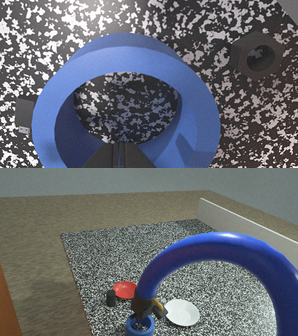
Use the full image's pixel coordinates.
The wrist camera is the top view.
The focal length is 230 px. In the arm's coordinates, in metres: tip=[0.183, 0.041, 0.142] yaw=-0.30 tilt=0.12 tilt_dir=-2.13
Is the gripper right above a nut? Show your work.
Nut: at (266, 60)
Spot straight below the gripper: (120, 113)
Gap right in the picture ≈ 0.094 m
Gap up in the picture ≈ 0.043 m
Picture right, in the arm's axes = (cos(yaw), sin(yaw)) = (cos(-0.30), sin(-0.30)) = (0.955, -0.296)
Picture up, in the arm's axes = (-sin(yaw), cos(yaw)) = (0.296, 0.955)
Move = gap right * picture right + gap up * picture up = 0.094 * (0.955, -0.296) + 0.043 * (0.296, 0.955) = (0.102, 0.013) m
Goal = tip + move = (0.183, 0.041) + (0.102, 0.013) = (0.285, 0.054) m
Length of the move = sqrt(0.102^2 + 0.013^2) = 0.103 m
Lined up (within 0.02 m)? 0.103 >= 0.02, so no
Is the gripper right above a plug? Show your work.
Plug: at (24, 112)
Spot straight below the gripper: (120, 113)
Gap right in the picture ≈ -0.068 m
Gap up in the picture ≈ 0.004 m
Picture right, in the arm's axes = (cos(yaw), sin(yaw)) = (cos(-0.30), sin(-0.30)) = (0.955, -0.296)
Picture up, in the arm's axes = (-sin(yaw), cos(yaw)) = (0.296, 0.955)
Move = gap right * picture right + gap up * picture up = -0.068 * (0.955, -0.296) + 0.004 * (0.296, 0.955) = (-0.064, 0.024) m
Goal = tip + move = (0.183, 0.041) + (-0.064, 0.024) = (0.119, 0.065) m
Length of the move = sqrt((-0.064)^2 + 0.024^2) = 0.068 m
Lined up (within 0.02 m)? 0.068 >= 0.02, so no
